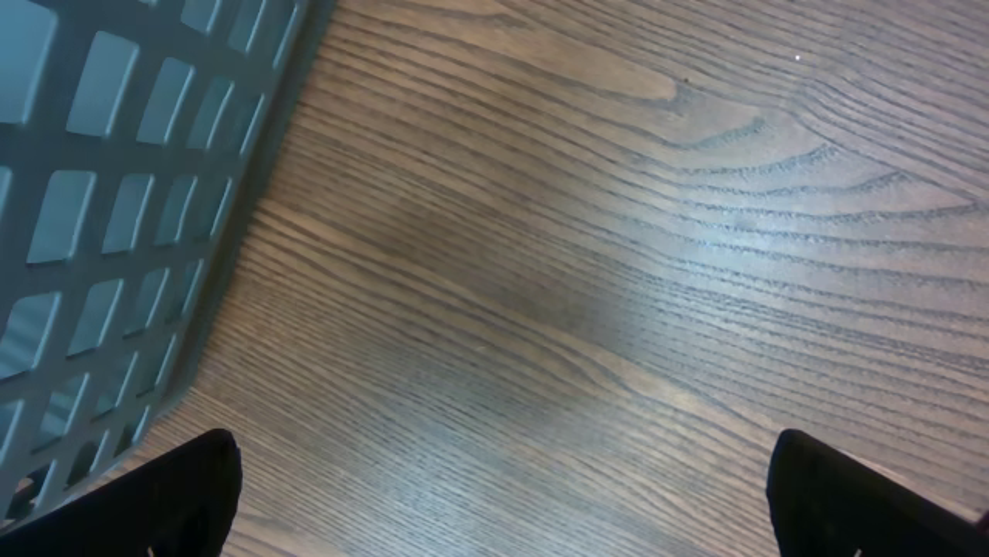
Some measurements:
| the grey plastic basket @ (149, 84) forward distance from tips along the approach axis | 8.2 centimetres |
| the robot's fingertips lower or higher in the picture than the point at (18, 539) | higher |
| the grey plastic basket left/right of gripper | left |
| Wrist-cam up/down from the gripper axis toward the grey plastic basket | up |
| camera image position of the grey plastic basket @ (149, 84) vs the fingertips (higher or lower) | higher |
